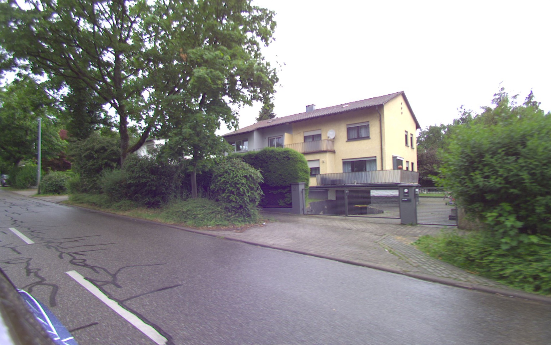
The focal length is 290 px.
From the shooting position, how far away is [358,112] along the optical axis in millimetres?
23714

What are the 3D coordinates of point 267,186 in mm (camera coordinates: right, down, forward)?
(-193, 652, 13170)

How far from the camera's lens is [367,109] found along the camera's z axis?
76.3 ft

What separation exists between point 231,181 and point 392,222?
228 inches

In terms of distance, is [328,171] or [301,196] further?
[328,171]

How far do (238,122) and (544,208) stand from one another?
10284 mm

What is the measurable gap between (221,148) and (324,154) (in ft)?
48.0

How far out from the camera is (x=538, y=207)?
4667mm

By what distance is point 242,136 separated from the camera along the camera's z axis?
3033 cm

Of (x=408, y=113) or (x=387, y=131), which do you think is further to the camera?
(x=408, y=113)

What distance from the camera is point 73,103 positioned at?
18209 mm

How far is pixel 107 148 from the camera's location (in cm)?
1727

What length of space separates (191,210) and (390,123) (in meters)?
19.0

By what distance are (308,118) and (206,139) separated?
55.7 ft

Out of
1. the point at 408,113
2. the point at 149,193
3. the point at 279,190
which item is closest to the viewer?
the point at 279,190

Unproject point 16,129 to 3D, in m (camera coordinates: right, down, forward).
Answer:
(-26.69, -4.28, 29.97)

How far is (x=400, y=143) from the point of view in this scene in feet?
83.8

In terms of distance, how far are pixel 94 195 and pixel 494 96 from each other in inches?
1413

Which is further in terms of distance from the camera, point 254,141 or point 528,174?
point 254,141

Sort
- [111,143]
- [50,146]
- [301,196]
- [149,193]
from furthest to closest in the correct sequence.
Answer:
[50,146]
[111,143]
[149,193]
[301,196]

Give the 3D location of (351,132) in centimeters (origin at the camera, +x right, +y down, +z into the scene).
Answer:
(686, -326, 2462)

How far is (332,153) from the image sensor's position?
80.9ft

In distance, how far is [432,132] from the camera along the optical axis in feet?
188
